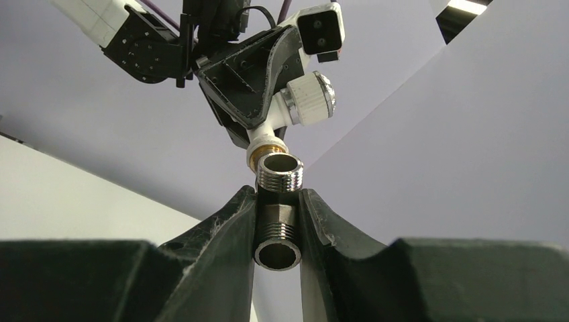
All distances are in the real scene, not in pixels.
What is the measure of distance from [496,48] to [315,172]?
2.039 feet

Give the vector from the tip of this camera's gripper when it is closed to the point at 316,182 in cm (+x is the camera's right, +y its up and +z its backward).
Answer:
(11.7, -5.9, -82.1)

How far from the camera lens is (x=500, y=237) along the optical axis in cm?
58.7

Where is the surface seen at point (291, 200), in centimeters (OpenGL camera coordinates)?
(0.4, -1.9, -13.2)

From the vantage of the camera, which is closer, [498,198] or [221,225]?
[221,225]

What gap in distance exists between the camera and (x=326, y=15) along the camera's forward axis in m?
0.29

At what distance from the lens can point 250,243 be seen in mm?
115

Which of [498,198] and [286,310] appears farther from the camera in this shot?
[286,310]

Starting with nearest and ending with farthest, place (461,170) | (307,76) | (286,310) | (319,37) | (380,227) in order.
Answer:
(307,76) < (319,37) < (461,170) < (380,227) < (286,310)

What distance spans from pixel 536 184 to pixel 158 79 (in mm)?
731

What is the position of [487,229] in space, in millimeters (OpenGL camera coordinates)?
(436, -149, -608)

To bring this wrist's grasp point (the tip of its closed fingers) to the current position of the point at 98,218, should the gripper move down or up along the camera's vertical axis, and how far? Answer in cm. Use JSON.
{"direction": "down", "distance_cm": 11.1}

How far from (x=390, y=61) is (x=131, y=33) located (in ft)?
2.46

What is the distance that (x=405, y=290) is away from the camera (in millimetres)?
32

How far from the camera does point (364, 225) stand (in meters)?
0.79

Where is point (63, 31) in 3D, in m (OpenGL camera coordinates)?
(-0.428, 0.250, -0.560)

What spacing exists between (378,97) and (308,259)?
2.990ft

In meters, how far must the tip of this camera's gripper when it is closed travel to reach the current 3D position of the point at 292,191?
0.02

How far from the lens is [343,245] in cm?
7.6

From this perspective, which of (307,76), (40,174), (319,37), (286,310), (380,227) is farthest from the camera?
(286,310)

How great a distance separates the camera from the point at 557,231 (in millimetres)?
539

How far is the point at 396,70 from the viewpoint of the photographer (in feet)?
2.90

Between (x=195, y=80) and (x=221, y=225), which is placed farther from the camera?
(x=195, y=80)

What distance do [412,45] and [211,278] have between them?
3.138 feet

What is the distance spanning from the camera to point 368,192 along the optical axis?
828mm

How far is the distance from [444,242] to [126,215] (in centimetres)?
79.5

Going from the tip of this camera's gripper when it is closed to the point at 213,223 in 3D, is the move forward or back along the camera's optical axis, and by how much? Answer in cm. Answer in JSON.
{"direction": "back", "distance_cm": 5.4}
